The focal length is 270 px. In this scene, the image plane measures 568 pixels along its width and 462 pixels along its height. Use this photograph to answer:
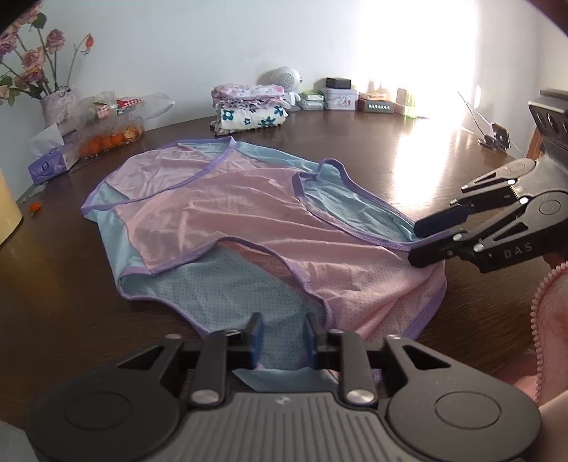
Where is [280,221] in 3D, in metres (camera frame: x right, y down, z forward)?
(-0.003, -0.033, 0.244)

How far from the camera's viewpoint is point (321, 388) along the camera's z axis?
0.140m

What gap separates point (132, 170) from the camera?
0.400 metres

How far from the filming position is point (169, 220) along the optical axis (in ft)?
0.876

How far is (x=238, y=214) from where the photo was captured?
25.7 centimetres

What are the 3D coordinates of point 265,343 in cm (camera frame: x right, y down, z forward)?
(-1.2, 5.6, 16.6)

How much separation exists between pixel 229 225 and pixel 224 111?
13.67 inches

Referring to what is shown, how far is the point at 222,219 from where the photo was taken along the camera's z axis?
259mm

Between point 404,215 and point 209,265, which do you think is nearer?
point 209,265

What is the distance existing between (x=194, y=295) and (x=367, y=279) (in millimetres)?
135

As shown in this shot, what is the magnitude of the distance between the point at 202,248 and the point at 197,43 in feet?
2.261

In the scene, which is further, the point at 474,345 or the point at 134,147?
the point at 134,147

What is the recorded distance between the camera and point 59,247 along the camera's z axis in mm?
258

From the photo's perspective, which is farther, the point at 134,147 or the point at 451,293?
the point at 134,147

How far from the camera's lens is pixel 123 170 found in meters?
0.406

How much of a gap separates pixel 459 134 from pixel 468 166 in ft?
0.960

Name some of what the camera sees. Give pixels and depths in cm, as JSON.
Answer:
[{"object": "plain pale wall", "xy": [177, 46], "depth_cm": 52.3}]

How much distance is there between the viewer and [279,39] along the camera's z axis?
567 mm
